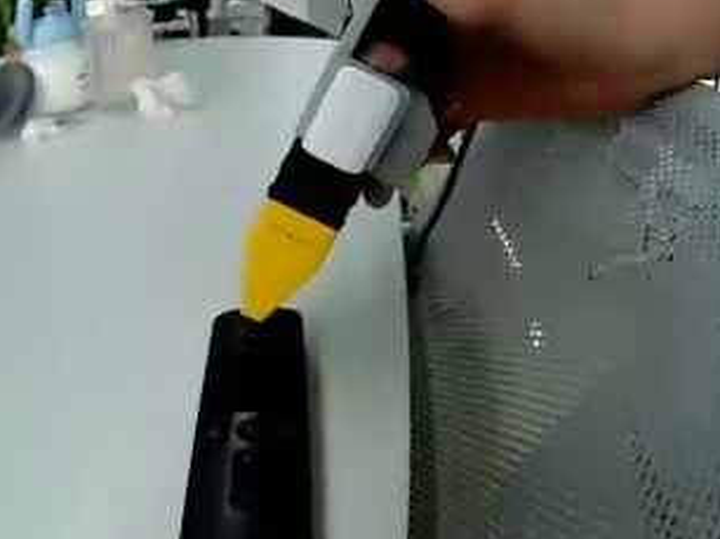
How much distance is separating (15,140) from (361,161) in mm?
489

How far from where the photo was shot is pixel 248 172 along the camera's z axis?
36.6 centimetres

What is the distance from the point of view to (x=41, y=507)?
12.2 cm

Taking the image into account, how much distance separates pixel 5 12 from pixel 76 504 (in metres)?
0.590

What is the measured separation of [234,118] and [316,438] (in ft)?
1.360

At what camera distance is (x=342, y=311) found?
231mm

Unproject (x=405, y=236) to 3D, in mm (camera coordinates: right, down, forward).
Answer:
(29, -21, 309)

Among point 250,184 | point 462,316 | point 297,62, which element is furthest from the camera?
point 297,62

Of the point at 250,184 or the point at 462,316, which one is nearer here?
the point at 462,316

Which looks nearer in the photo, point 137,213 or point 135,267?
point 135,267

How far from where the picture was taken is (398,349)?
0.213 meters

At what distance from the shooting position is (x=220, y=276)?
244 millimetres

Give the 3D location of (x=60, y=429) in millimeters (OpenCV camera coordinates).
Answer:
(-108, 56, 150)

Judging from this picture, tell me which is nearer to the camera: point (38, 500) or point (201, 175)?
point (38, 500)

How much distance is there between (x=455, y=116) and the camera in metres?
0.188

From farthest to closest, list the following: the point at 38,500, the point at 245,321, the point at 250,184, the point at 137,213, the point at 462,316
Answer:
1. the point at 250,184
2. the point at 137,213
3. the point at 462,316
4. the point at 245,321
5. the point at 38,500

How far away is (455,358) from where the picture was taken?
8.71 inches

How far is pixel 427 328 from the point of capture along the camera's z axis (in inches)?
9.77

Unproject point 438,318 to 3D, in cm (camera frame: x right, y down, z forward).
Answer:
(3.9, 2.3, 24.6)

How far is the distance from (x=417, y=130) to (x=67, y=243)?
0.221 m

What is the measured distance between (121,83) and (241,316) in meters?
0.437

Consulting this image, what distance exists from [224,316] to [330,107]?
96 millimetres

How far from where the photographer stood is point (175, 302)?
0.223m
